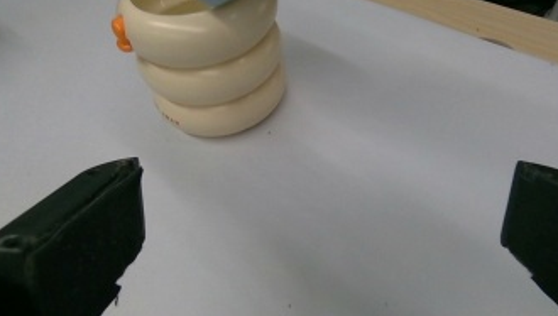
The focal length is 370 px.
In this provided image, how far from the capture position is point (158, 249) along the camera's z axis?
0.229 metres

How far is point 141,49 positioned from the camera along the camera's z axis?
0.214 metres

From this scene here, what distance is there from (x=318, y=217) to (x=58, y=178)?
7.50 inches

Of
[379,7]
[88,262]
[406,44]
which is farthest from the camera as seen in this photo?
[379,7]

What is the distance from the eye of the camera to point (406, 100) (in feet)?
0.920

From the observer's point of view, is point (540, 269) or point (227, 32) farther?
point (227, 32)

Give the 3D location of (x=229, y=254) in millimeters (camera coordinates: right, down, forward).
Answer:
(-29, 57, 222)

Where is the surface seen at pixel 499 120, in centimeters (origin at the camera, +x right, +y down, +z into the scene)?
(15.9, -2.7, 26.0)

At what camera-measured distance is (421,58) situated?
30.7cm

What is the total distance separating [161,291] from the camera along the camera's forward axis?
21.3 cm

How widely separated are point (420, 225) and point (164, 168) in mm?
175

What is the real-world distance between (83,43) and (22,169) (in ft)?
0.514

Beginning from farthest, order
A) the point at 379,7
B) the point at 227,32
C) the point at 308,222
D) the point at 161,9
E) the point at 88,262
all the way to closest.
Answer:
the point at 379,7
the point at 161,9
the point at 308,222
the point at 227,32
the point at 88,262

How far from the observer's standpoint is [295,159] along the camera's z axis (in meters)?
0.258

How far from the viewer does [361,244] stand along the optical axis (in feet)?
0.712

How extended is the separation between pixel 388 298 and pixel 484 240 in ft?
0.219

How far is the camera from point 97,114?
1.003 feet

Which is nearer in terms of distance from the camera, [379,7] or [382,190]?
[382,190]

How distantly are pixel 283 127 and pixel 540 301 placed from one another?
0.185 m

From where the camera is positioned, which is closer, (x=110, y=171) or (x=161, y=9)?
(x=110, y=171)

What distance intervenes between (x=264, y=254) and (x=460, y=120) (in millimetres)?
169

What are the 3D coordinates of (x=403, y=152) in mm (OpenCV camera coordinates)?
(86, -4, 252)

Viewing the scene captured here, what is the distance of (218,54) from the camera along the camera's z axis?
21.3cm
